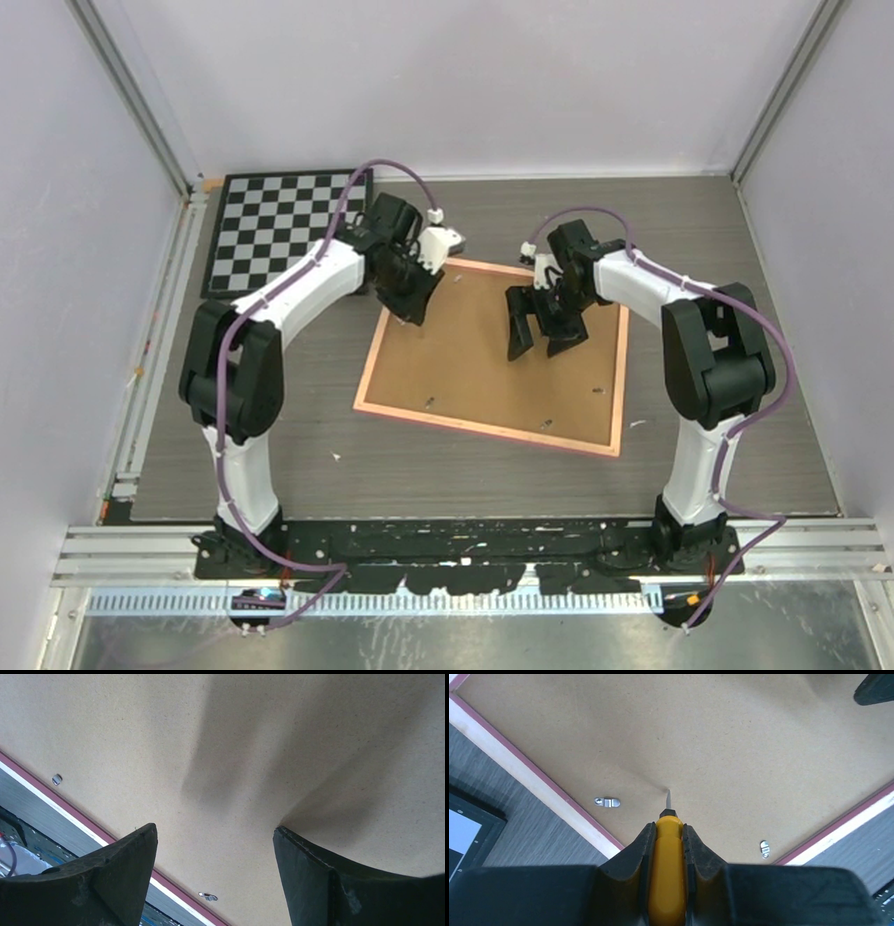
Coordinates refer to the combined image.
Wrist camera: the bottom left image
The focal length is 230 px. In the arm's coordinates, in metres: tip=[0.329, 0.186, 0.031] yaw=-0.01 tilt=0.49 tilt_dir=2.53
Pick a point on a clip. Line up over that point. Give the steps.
Clip: pixel (208, 896)
Going straight down, the gripper lands at: (224, 815)
Gap right in the image ≈ -0.019 m
Gap up in the image ≈ -0.118 m
Image right, in the arm's axes = (cos(yaw), sin(yaw)) = (cos(-0.01), sin(-0.01)) = (1.000, -0.010)
Image up, in the arm's axes = (-sin(yaw), cos(yaw)) = (0.010, 1.000)
Move = gap right · image right + gap up · image up = -0.019 · (1.000, -0.010) + (-0.118) · (0.010, 1.000) = (-0.020, -0.118) m
Goal = tip + move = (0.329, 0.186) + (-0.020, -0.118) = (0.309, 0.068) m
Distance to move = √((-0.020)² + (-0.118)²) = 0.120 m
Already lined up (within 0.02 m)? 0.120 ≥ 0.02, so no
